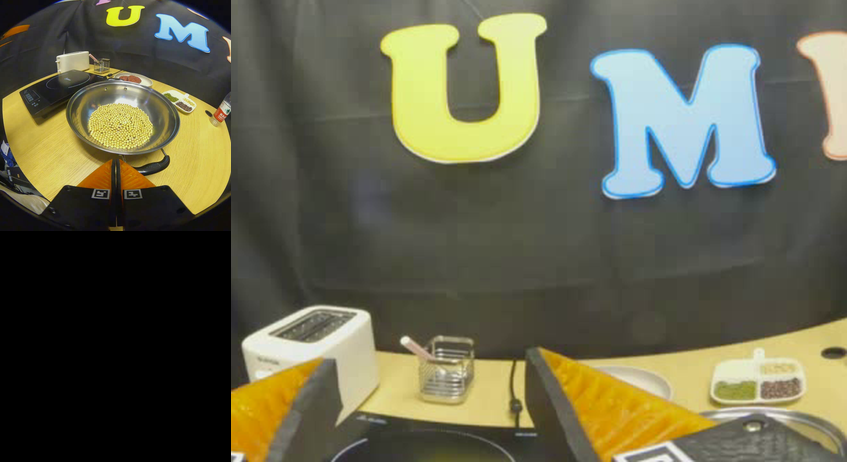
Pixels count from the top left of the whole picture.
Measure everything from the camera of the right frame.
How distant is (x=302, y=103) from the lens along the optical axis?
813 millimetres

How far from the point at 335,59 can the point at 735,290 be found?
1.035 m

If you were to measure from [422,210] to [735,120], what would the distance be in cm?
67.7

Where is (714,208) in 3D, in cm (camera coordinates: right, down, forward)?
(36.3, -3.5, 85.7)

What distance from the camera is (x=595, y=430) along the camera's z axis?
0.114m

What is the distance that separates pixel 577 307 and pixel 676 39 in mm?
655

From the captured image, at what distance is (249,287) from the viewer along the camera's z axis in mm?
847

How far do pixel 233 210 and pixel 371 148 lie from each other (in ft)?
1.274

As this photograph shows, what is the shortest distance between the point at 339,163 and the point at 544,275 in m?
0.495

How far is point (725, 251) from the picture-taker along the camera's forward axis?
86.6cm

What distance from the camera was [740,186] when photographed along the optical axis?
2.789ft

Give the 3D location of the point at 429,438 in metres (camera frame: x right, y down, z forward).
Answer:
(-0.118, 0.309, 0.497)

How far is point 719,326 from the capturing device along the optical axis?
88.3 centimetres

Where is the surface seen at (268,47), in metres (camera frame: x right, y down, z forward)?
(-0.627, -0.477, 0.798)

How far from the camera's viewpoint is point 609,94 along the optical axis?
0.821 metres

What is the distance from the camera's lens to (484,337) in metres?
0.893

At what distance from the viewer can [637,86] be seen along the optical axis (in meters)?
0.819

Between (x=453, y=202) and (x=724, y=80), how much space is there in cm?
63.1
